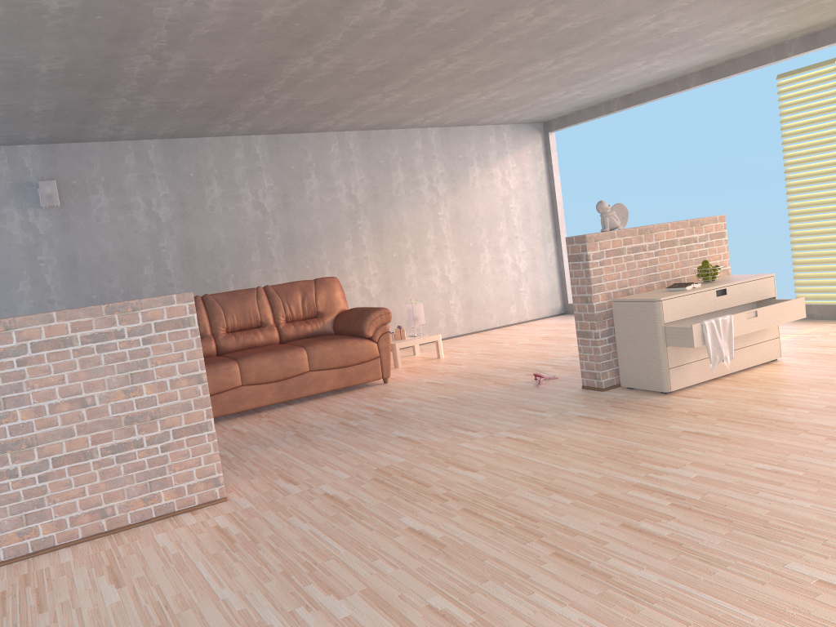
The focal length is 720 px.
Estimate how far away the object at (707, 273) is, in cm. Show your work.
Endpoints: (695, 271), (720, 271)
Real size ≈ 17.1 cm
Size in the image = 720 - 695 = 25 px
Depth = focal length · real size / size in the image = 720 · 17.1 / 25 = 492.5 cm
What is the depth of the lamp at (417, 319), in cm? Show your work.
Endpoints: (414, 301), (418, 336)
Real size ≈ 36.3 cm
Size in the image = √((418 - 414)² + (336 - 301)²) = 35 px
Depth = focal length · real size / size in the image = 720 · 36.3 / 35 = 746.7 cm
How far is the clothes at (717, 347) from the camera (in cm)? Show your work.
Endpoints: (716, 317), (726, 369)
Real size ≈ 32.5 cm
Size in the image = √((726 - 716)² + (369 - 317)²) = 53 px
Depth = focal length · real size / size in the image = 720 · 32.5 / 53 = 441.5 cm
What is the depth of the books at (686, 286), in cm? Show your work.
Endpoints: (666, 287), (701, 285)
Real size ≈ 23.0 cm
Size in the image = √((701 - 666)² + (287 - 285)²) = 35 px
Depth = focal length · real size / size in the image = 720 · 23.0 / 35 = 473.1 cm
